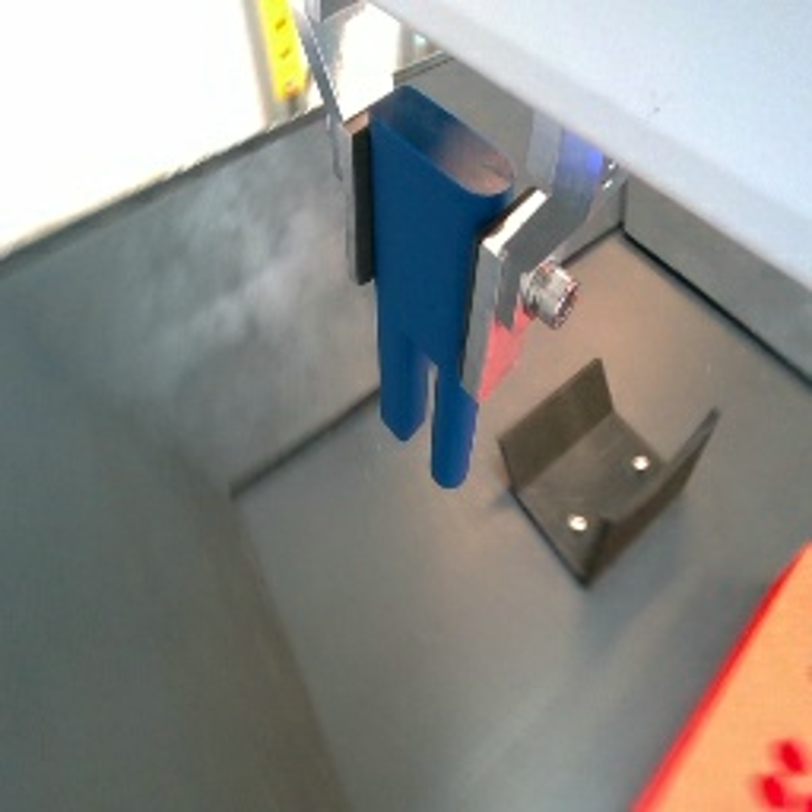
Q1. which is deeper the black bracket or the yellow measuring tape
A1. yellow measuring tape

